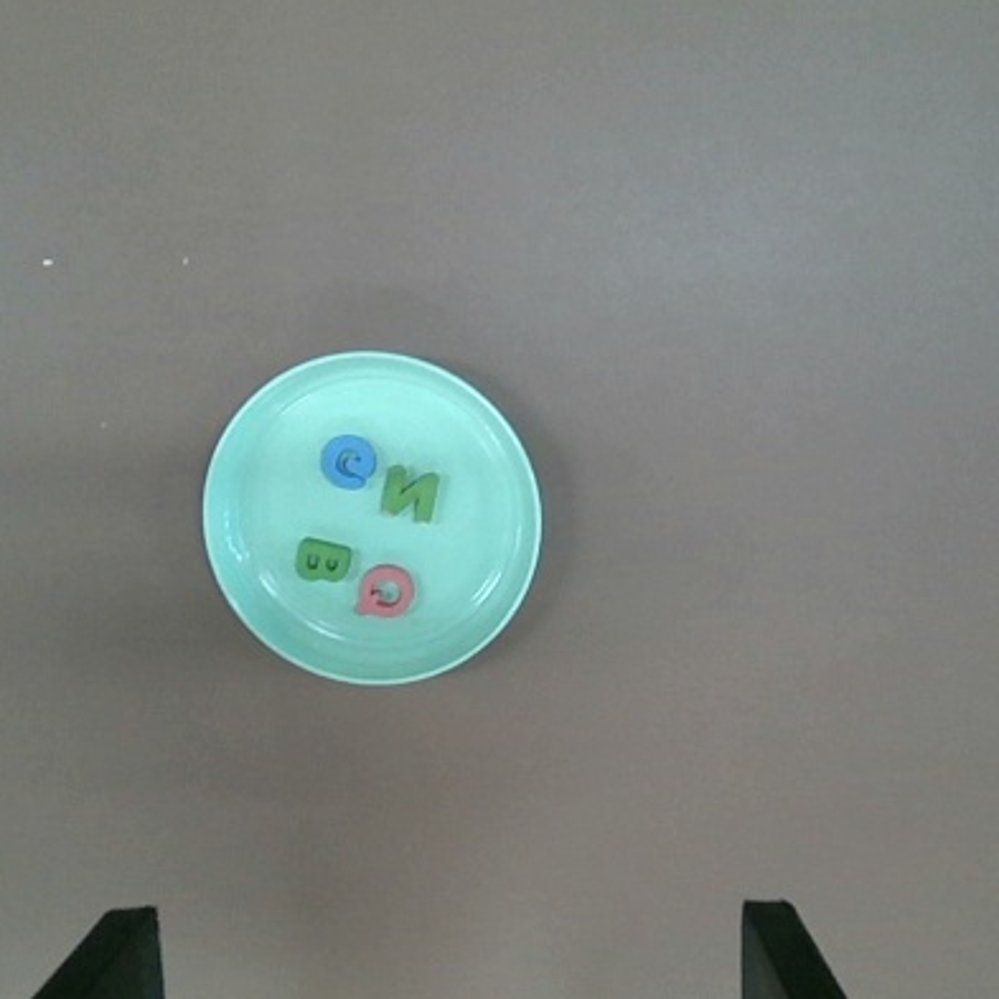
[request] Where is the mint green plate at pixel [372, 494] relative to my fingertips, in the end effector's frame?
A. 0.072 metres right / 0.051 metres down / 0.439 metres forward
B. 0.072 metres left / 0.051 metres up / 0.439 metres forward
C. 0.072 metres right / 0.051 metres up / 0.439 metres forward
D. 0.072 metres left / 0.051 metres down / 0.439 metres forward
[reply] B
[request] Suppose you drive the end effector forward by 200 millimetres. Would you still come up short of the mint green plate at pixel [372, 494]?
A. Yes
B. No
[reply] A
